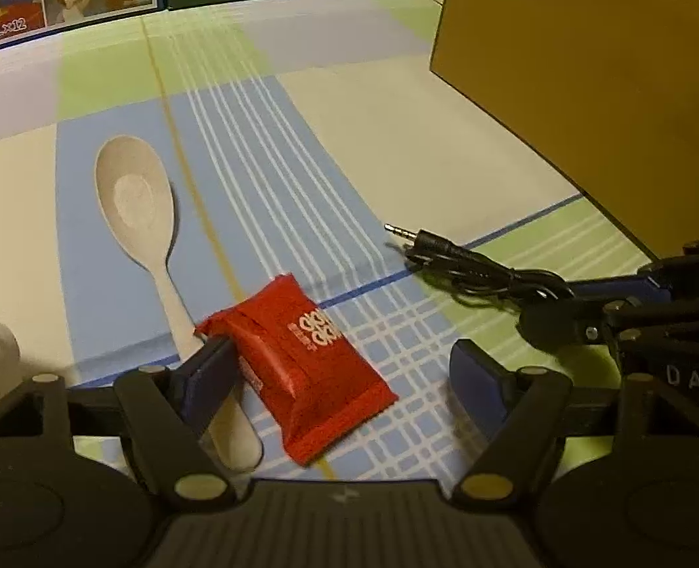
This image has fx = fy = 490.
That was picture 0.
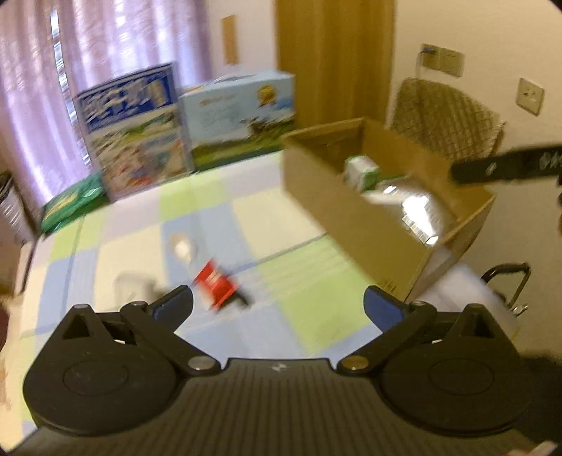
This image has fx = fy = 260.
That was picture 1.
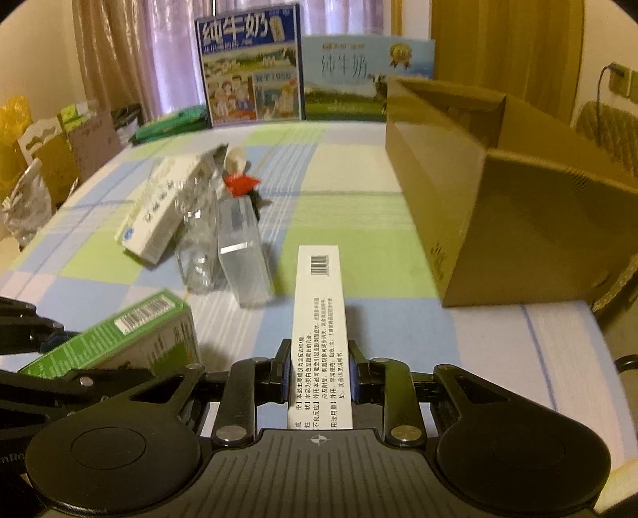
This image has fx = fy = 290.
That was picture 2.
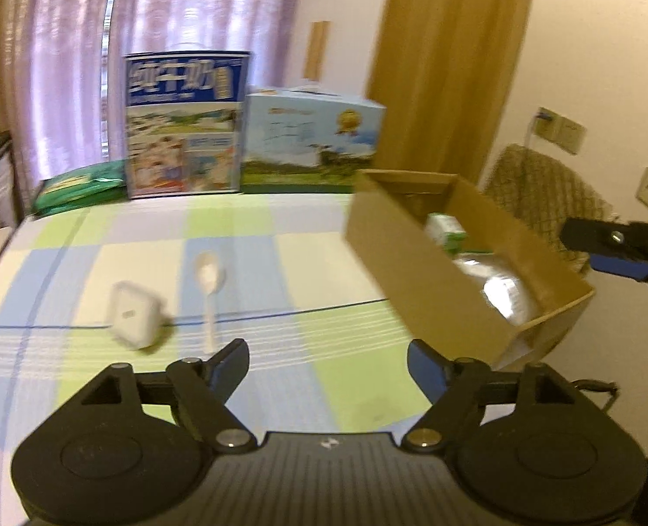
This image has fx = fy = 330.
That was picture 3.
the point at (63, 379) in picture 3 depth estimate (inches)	10.0
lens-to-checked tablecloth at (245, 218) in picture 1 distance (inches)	19.4
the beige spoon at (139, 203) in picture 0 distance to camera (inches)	8.0
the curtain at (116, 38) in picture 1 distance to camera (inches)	35.8
